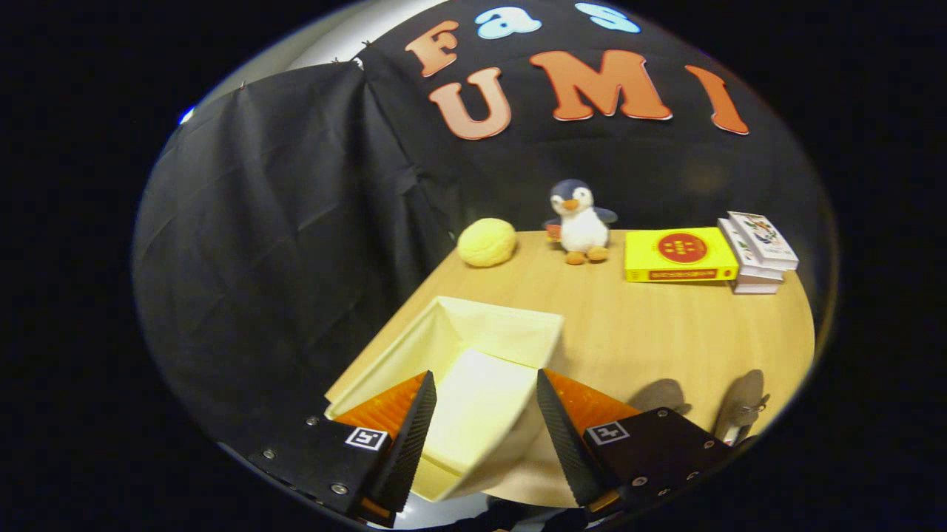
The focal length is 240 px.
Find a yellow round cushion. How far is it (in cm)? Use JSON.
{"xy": [485, 241], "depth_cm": 61.4}
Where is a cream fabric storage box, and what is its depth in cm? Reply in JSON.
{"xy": [497, 314], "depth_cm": 29.1}
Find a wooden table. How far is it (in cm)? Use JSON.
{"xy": [651, 332], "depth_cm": 33.3}
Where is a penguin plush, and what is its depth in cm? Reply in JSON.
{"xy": [581, 222], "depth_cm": 52.6}
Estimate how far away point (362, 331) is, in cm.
86.4
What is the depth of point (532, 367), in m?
0.35
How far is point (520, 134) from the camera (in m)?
0.64
